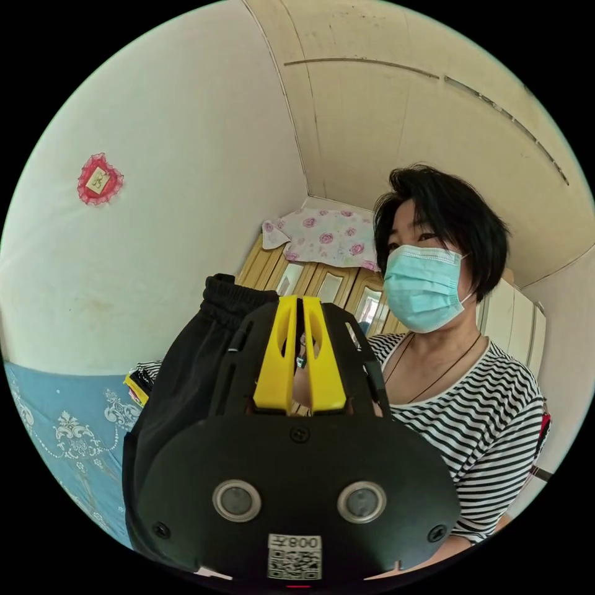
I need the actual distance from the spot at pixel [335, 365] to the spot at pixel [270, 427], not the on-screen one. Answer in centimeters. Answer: The vector from the spot at pixel [335, 365] to the spot at pixel [270, 427] has a length of 4.0 cm.
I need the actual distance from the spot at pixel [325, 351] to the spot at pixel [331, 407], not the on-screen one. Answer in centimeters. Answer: The vector from the spot at pixel [325, 351] to the spot at pixel [331, 407] has a length of 2.8 cm.
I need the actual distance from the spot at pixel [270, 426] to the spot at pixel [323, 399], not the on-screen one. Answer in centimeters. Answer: The vector from the spot at pixel [270, 426] to the spot at pixel [323, 399] has a length of 2.4 cm.
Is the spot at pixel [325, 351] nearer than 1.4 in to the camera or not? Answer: No.
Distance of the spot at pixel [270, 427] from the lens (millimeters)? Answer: The depth of the spot at pixel [270, 427] is 48 mm.
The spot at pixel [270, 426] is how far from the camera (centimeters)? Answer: Along the camera's viewing axis, the spot at pixel [270, 426] is 4.9 cm out.
